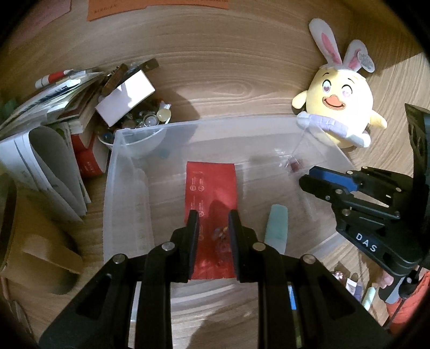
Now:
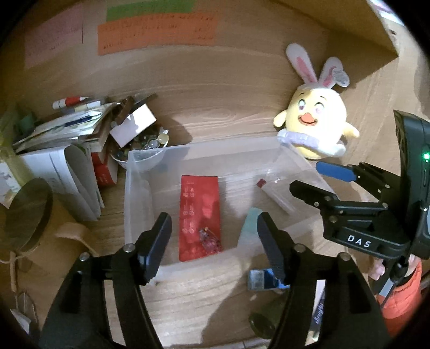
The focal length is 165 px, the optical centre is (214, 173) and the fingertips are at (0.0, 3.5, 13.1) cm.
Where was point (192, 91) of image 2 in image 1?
[200, 60]
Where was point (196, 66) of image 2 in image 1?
[206, 31]
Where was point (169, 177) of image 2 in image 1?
[172, 165]
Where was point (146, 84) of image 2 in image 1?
[145, 51]
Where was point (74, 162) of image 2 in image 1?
[45, 148]
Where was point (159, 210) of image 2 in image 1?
[159, 207]
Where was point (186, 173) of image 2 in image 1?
[193, 159]
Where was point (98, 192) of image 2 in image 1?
[82, 185]
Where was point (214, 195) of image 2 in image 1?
[229, 188]
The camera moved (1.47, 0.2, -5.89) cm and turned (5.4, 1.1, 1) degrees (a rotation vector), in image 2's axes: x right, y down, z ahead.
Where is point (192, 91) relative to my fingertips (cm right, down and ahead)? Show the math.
Match in image 1: (200, 60)
Lens distortion: too large to triangulate
Depth by eye ≈ 28.9 cm
Right of the camera ≈ -4.4 cm
Down from the camera ≈ -15.9 cm
Offset = (right, down, depth) − fingertips = (-4.4, -15.9, 28.9) − (0.0, 3.5, 13.1) = (-4.4, -19.4, 15.8) cm
Between the fingers? no
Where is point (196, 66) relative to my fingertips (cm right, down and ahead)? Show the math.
Match in image 1: (206, 31)
Lens distortion: too large to triangulate
Depth by eye ≈ 25.7 cm
Right of the camera ≈ -3.3 cm
Down from the camera ≈ -19.7 cm
Offset = (right, down, depth) − fingertips = (-3.3, -19.7, 25.7) − (0.0, 3.5, 13.1) = (-3.3, -23.2, 12.6) cm
Between the fingers? no
